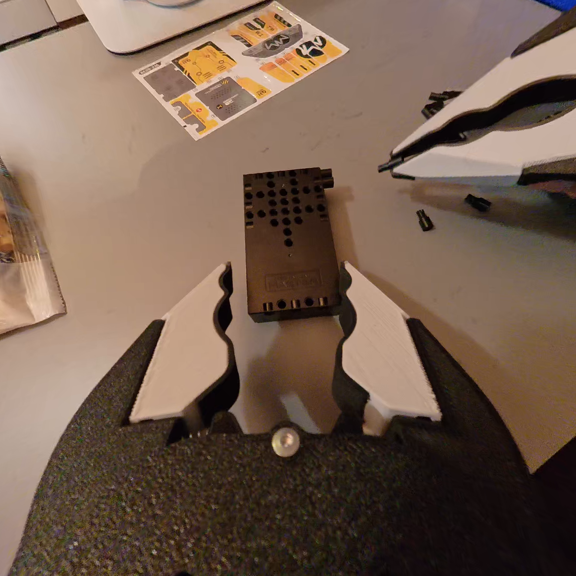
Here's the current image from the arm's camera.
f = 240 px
Give me the direct distance from the point at column 541, row 448 to the point at column 542, row 387.
A: 0.8 in
B: 0.4 in
C: 0.3 in
D: 1.3 in
D
How far apart are the grey bench located at column 124, row 202 and the point at column 324, row 99 in real space, point to point?
A: 8.1 in
B: 5.3 in
C: 18.8 in
D: 12.3 in
A
how much further is the point at column 22, row 299 than the point at column 344, row 344 from the cam
A: 13.3 in
B: 3.4 in
C: 26.5 in
D: 6.7 in
B
Does the grey bench located at column 124, row 202 lie farther from the camera than the point at column 262, row 47?
A: No
B: Yes
A
